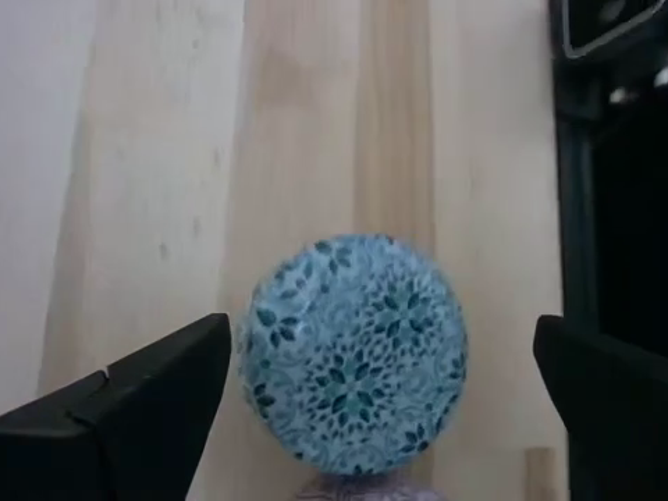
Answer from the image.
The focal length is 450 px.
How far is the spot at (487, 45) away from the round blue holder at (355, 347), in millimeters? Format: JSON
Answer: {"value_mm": 154}
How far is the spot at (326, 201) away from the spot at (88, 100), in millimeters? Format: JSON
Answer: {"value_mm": 79}
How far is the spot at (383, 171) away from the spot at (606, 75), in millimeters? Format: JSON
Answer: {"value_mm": 119}
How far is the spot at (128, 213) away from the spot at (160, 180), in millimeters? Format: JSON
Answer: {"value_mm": 14}
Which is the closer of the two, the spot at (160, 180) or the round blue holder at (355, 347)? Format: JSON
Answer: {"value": "round blue holder at (355, 347)"}
